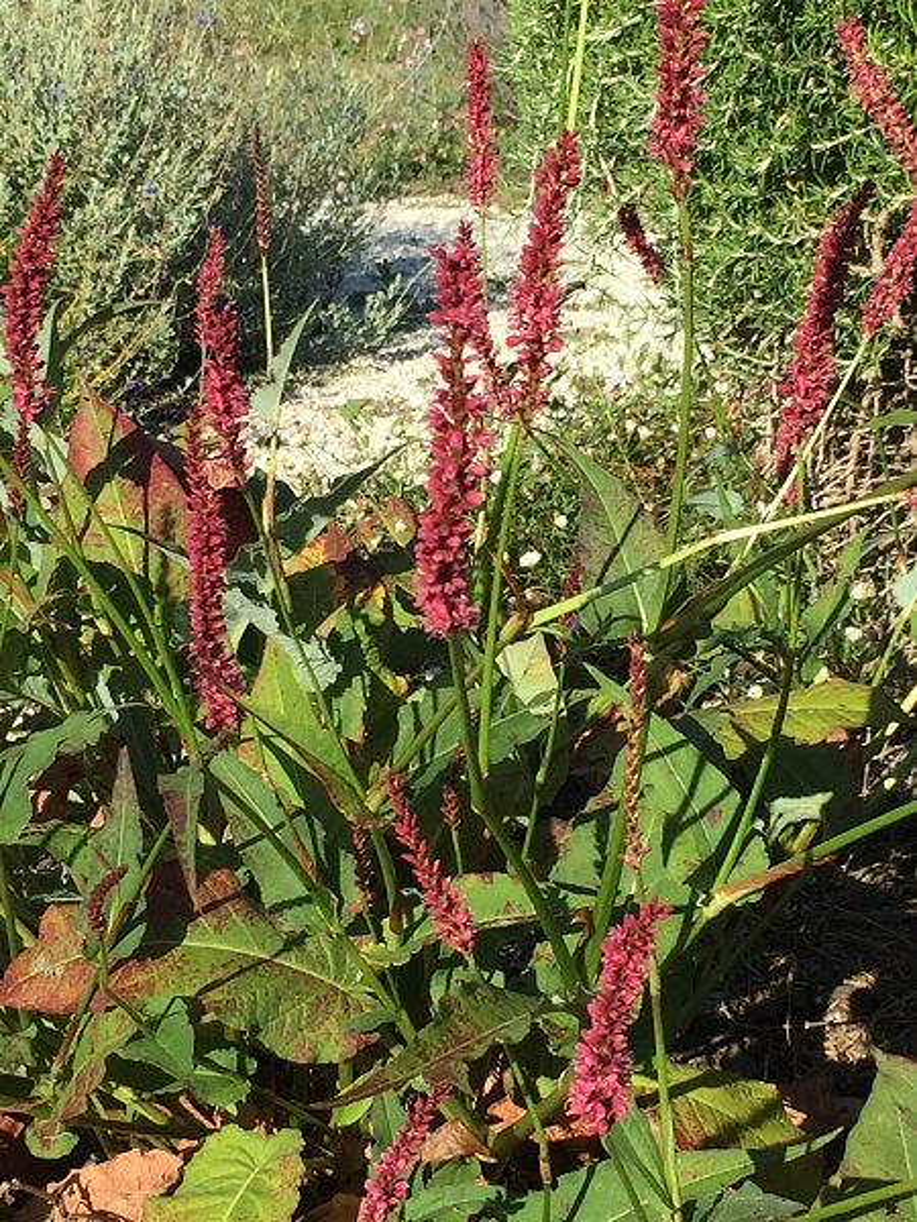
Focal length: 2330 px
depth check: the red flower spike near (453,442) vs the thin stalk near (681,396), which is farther The thin stalk.
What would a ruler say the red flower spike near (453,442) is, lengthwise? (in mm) 95 mm.
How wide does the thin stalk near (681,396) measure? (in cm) 0.3 cm.
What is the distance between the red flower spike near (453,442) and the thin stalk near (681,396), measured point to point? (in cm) 12.2 cm.
